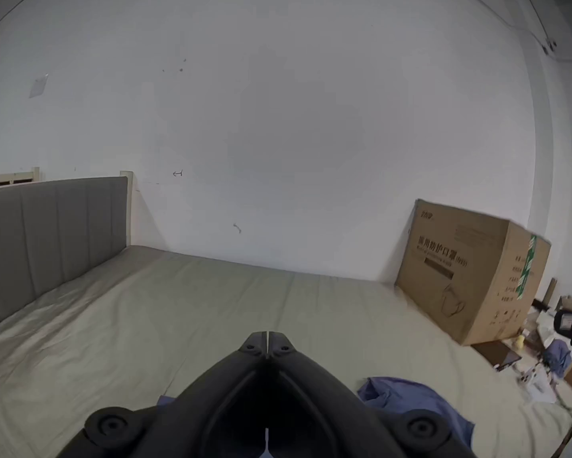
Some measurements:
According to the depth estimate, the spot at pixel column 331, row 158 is 1049 millimetres from the camera.
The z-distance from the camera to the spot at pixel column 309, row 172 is 1055 millimetres.
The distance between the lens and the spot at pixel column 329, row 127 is 1013 millimetres.
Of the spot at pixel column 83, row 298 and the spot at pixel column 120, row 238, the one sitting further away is the spot at pixel column 120, row 238.
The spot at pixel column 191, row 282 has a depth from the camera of 789 millimetres.
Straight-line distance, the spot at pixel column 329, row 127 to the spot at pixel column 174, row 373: 1110 millimetres.
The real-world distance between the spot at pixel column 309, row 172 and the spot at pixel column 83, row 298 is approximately 1049 millimetres.
